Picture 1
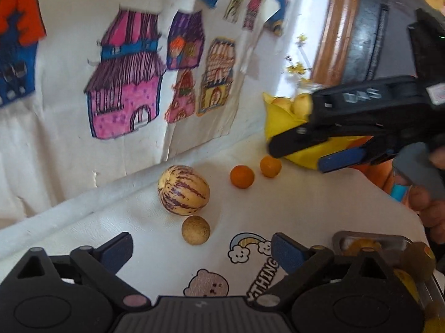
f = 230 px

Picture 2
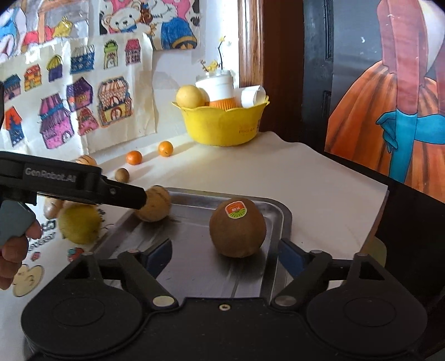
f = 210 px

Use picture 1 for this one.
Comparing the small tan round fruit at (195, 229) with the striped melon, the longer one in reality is the striped melon.
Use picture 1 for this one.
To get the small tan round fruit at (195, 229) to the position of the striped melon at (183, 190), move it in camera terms 11 millimeters to the left, 35 millimeters up and 10 millimeters forward.
